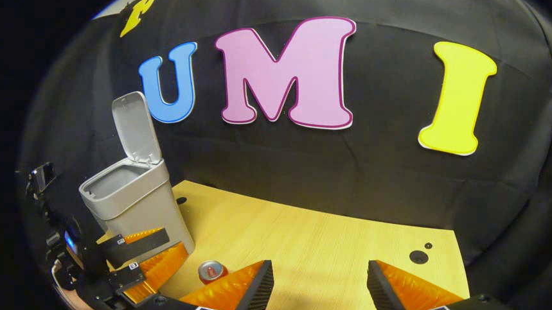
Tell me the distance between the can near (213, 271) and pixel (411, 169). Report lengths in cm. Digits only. 51.7
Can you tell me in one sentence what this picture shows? A robot gripper with orange fingers is over a light wooden table with a grey bin and a small red can, in front of a black backdrop with big colourful letters.
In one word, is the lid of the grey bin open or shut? Open
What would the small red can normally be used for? It is normally used to hold a drink.
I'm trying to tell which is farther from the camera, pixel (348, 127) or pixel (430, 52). pixel (348, 127)
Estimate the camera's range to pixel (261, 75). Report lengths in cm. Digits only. 48.7
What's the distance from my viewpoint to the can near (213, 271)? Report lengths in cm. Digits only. 31.3
